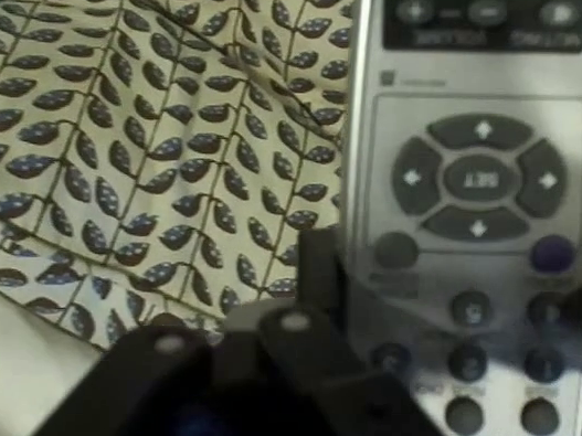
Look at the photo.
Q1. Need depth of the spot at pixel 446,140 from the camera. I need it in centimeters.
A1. about 14.5 cm

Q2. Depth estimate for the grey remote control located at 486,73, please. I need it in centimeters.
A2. about 14.4 cm

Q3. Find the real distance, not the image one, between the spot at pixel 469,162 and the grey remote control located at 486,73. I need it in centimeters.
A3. about 1.6 cm

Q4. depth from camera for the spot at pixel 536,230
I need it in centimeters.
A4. about 14.4 cm

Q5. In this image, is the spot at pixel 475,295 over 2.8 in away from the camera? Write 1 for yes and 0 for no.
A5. 1

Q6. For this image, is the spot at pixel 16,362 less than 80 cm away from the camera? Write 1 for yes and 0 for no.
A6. 1

